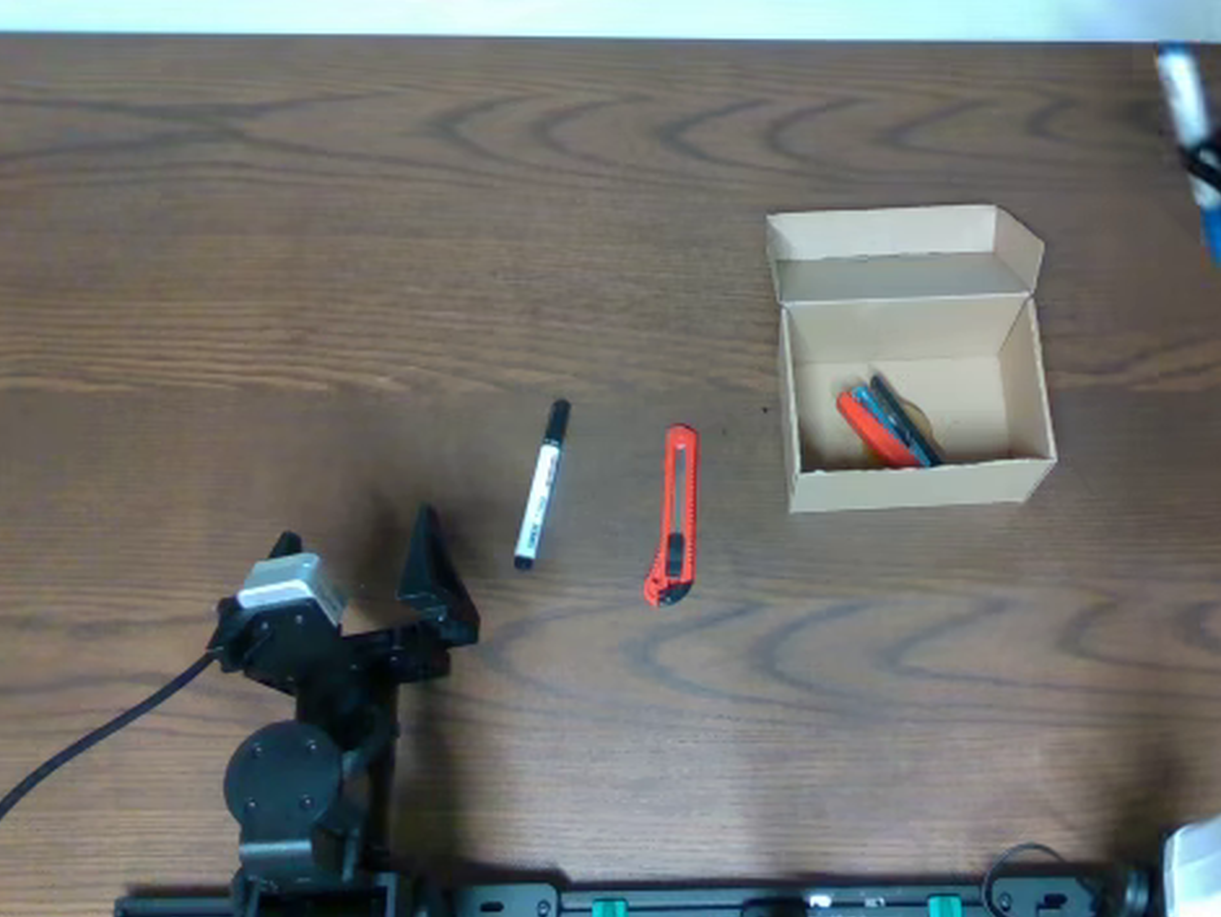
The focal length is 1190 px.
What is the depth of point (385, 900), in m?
0.631
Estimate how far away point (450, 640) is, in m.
0.731
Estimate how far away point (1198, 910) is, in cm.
65.1
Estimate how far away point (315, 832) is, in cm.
57.5
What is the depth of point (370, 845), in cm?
65.0
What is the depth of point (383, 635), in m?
0.681
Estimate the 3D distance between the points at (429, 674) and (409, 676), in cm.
1.3
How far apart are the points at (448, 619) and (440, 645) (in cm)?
3.8
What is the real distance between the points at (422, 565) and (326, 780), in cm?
15.1
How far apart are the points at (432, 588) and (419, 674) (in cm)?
7.0
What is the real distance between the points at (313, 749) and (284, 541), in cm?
19.8
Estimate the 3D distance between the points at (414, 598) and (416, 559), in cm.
2.7
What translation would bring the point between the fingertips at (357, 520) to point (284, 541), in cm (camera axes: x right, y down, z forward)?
-4.4, 1.3, -0.5
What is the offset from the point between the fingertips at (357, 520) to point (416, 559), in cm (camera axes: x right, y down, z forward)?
5.1, 2.1, -4.9
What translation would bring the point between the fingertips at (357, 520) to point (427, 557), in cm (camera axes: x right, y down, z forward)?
5.7, 1.9, -4.9
